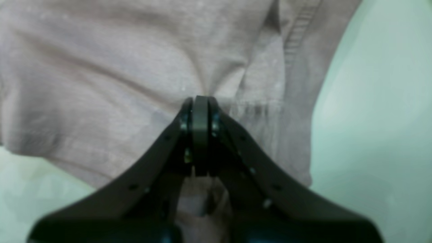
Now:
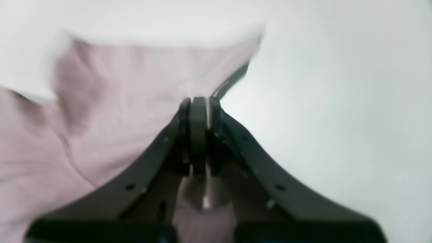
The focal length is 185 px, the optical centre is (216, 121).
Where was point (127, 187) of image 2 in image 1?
on the gripper
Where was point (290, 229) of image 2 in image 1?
on the gripper
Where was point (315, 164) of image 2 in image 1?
out of view
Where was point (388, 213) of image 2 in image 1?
out of view
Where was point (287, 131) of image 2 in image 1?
out of view
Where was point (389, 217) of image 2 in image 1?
out of view
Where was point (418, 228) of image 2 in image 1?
out of view
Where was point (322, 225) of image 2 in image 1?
on the gripper
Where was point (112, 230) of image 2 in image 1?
on the gripper
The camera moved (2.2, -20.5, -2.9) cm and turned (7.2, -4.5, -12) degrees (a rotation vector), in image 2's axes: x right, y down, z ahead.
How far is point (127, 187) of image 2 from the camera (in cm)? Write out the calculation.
Match in image 1: it moves with the camera, so can't triangulate
Depth by eye ≈ 5.7 cm
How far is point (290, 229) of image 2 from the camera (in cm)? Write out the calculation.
Match in image 1: it moves with the camera, so can't triangulate
Depth by eye ≈ 3.8 cm
